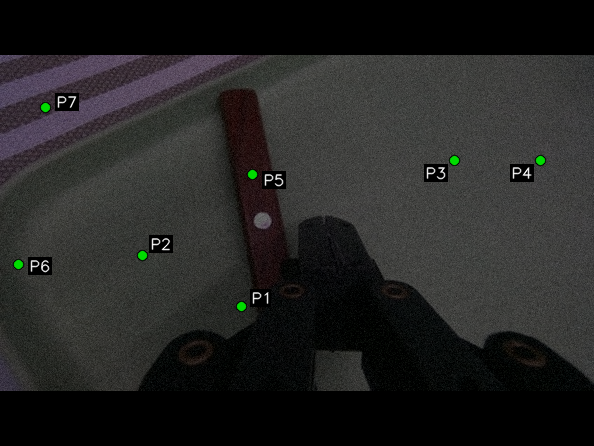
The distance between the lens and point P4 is 16.3 cm.
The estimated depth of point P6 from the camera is 9.4 cm.
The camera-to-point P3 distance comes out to 15.1 cm.
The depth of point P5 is 11.8 cm.
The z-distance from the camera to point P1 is 10.3 cm.
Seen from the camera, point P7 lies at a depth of 12.2 cm.
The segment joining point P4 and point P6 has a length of 23.3 cm.
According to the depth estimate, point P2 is 10.4 cm from the camera.
